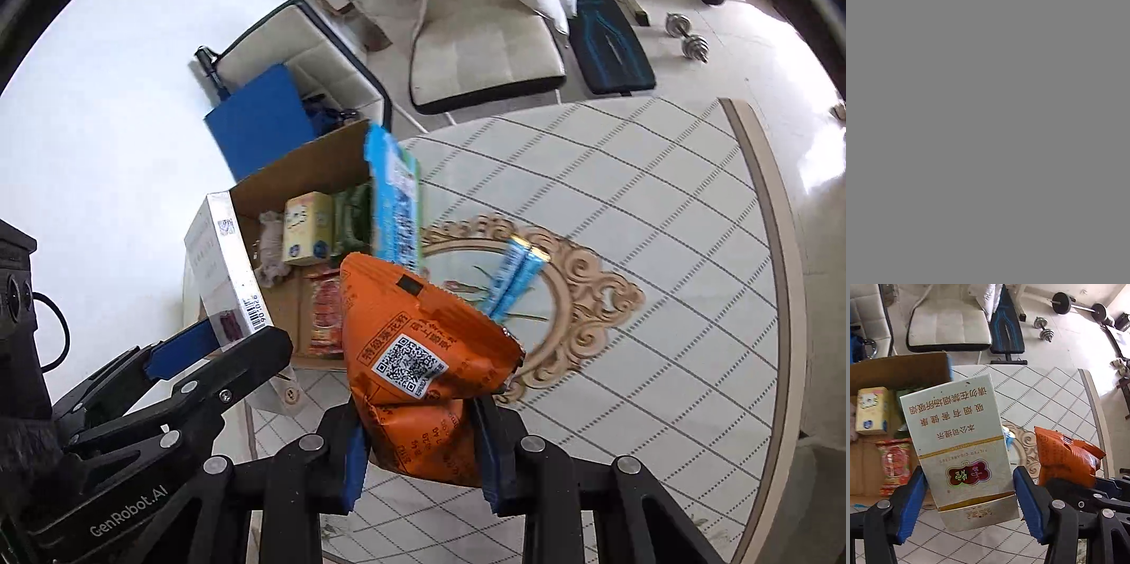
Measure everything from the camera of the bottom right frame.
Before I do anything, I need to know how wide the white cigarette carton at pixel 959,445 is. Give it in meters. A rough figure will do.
0.05 meters

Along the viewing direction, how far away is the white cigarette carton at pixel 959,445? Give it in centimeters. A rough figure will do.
10 centimeters

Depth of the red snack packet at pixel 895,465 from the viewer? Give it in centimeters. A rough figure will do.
33 centimeters

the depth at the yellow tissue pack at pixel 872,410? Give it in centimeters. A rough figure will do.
34 centimeters

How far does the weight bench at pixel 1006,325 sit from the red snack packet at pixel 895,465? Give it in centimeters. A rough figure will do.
134 centimeters

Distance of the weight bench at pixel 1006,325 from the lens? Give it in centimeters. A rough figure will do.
126 centimeters

